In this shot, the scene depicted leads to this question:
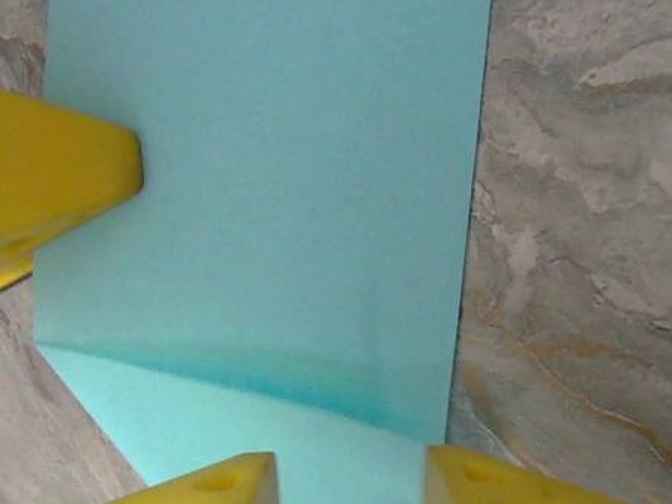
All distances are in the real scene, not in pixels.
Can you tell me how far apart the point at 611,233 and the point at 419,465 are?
6.5cm

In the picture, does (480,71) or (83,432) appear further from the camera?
(83,432)

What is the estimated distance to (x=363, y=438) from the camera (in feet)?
0.454

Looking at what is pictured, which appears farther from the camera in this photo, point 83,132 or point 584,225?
point 83,132

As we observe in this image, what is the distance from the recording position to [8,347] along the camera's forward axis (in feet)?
0.961

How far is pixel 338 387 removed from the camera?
14.2cm

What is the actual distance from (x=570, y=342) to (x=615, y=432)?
0.017m

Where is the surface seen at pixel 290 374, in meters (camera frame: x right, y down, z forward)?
(-0.012, 0.031, 0.149)

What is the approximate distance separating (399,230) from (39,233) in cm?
7.8

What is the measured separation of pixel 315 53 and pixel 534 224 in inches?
2.67

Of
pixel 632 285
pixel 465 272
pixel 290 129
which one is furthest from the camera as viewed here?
pixel 290 129

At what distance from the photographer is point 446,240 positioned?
0.124 m

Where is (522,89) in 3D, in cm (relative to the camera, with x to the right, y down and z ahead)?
(3.6, -3.1, 11.1)

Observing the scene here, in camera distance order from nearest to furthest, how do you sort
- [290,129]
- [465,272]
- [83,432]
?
[465,272], [290,129], [83,432]

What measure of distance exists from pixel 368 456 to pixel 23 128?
0.342 ft

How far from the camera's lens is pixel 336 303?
0.141 m

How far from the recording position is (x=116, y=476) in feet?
0.739

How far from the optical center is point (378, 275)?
135 millimetres

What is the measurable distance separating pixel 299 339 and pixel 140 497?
73 millimetres

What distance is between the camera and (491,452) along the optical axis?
0.119m

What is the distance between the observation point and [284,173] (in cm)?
14.5

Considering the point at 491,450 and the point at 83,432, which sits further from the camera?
the point at 83,432

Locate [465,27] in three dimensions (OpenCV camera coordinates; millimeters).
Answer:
(26, -45, 118)
